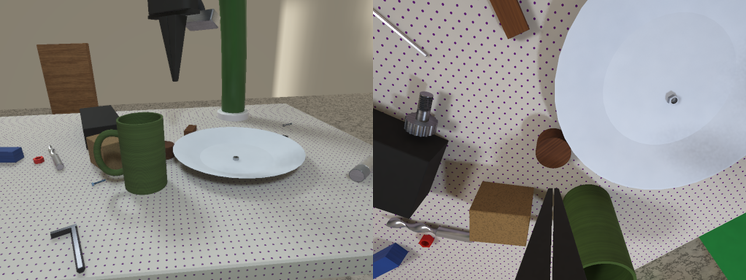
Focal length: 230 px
camera to the nut near <675, 102> distance pls
about 0.235 metres
camera to the plate near <637, 81> distance pls
about 0.227 metres
camera to the block near <510, 16> distance pls
about 0.192 metres
camera to point <462, 210> distance pls
about 0.305 metres
camera to the box near <500, 214> distance pls
about 0.241 metres
